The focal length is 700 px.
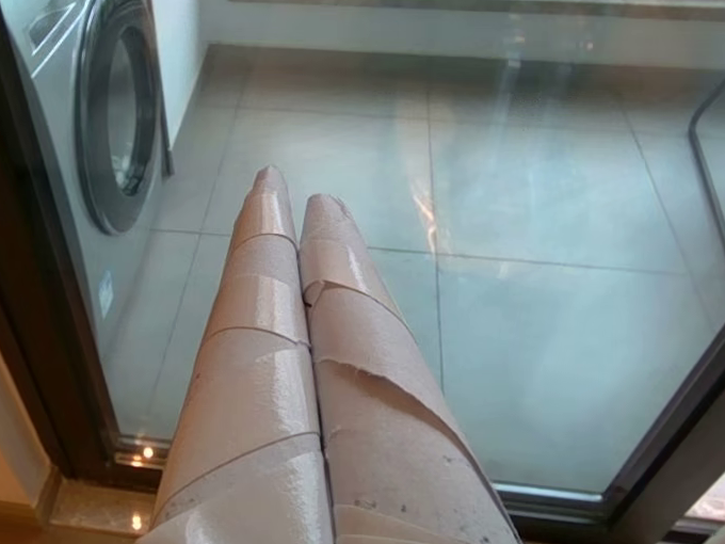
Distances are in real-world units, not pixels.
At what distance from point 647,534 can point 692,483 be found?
0.17 meters

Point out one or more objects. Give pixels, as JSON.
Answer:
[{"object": "door", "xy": [513, 239]}]

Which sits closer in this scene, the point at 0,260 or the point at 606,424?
the point at 0,260

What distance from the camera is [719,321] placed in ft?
2.90

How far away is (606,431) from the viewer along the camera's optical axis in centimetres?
108.9

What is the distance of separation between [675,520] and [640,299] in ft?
1.67

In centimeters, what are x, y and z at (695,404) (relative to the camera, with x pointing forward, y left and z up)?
(98.4, -42.6, -17.5)

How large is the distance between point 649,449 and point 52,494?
3.211ft

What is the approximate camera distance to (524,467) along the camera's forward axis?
1186 millimetres

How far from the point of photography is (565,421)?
3.516 ft

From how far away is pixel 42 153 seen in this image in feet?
2.13

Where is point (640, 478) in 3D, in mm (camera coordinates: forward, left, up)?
(1121, -410, -314)

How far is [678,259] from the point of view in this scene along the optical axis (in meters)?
0.82

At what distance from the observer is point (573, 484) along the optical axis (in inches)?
48.38

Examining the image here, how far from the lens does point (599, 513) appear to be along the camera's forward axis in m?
1.23

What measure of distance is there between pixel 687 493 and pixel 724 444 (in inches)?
5.54
